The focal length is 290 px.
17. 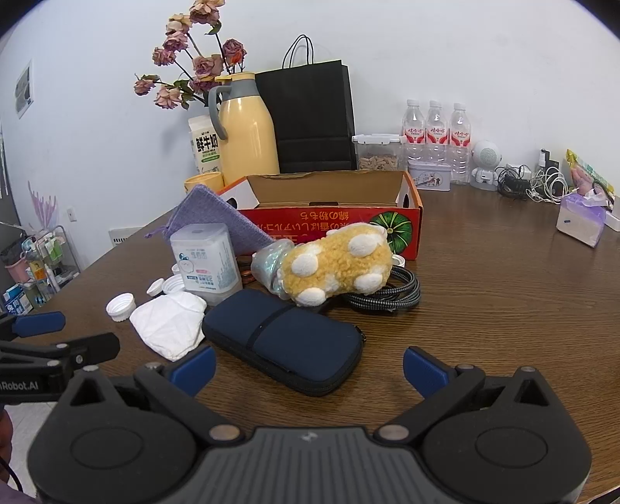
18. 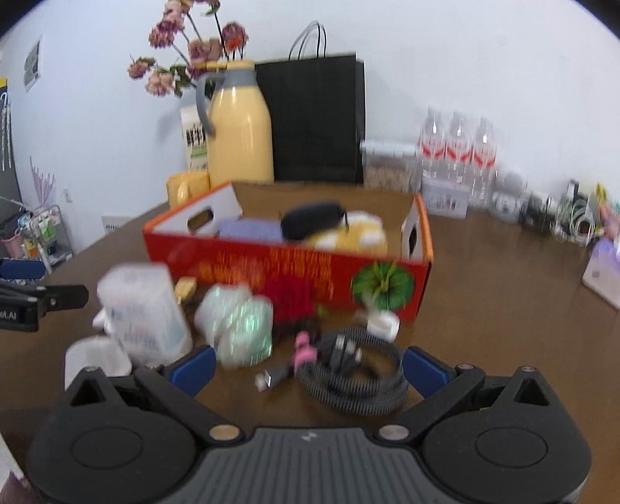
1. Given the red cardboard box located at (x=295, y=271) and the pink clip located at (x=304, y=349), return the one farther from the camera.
The red cardboard box
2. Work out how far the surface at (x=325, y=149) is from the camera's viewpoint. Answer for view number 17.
67.5 cm
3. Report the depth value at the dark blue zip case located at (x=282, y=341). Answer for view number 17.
21.5 cm
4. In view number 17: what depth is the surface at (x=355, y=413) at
18.6 cm
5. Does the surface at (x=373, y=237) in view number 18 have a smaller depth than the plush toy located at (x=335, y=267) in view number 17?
No
